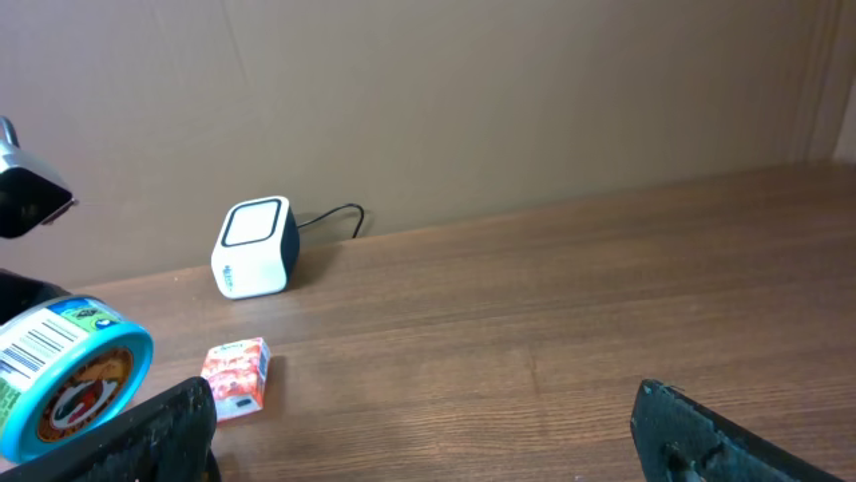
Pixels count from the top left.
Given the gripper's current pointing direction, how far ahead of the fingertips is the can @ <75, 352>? 7.7 cm.
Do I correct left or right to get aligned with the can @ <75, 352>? Left.
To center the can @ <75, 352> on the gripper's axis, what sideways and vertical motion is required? 15.2 cm to the left and 5.2 cm down.
